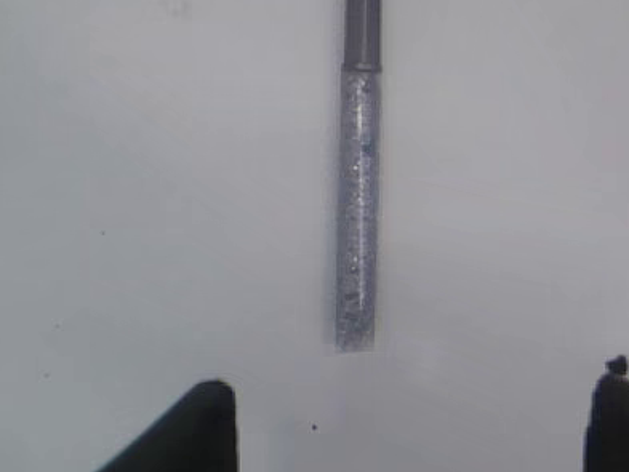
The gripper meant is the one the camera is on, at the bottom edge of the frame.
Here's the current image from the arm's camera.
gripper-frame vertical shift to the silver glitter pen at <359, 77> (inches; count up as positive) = 1
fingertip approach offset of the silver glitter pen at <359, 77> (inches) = 6
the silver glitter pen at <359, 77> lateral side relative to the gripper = left
